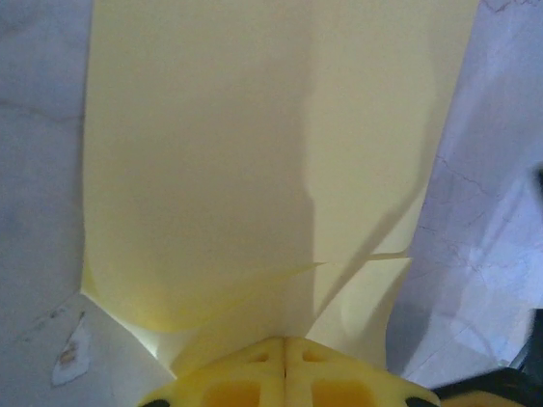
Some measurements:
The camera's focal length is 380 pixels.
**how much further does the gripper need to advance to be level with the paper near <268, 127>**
6 millimeters

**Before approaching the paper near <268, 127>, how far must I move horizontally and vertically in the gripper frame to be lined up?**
3 millimeters left; 55 millimeters up

